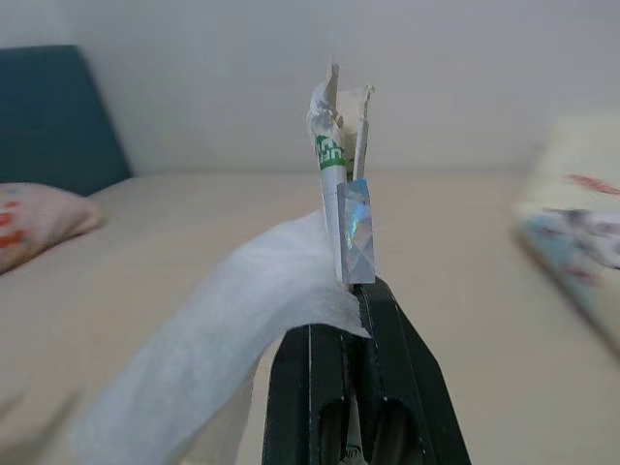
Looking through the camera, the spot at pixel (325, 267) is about 99 millimetres away.
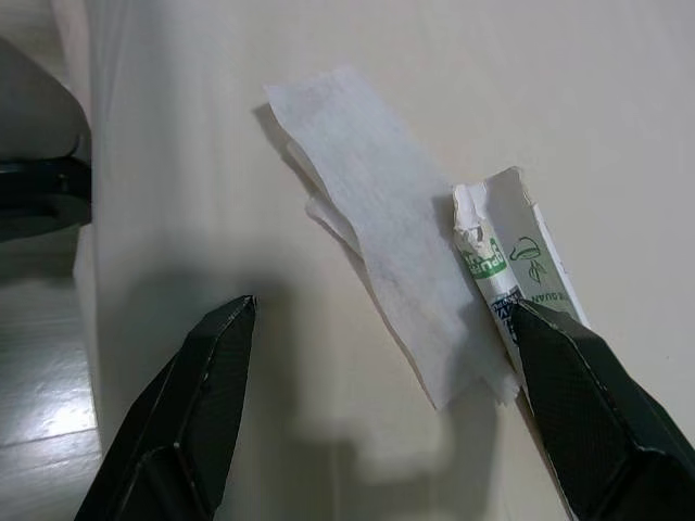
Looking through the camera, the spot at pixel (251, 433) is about 100 millimetres away.
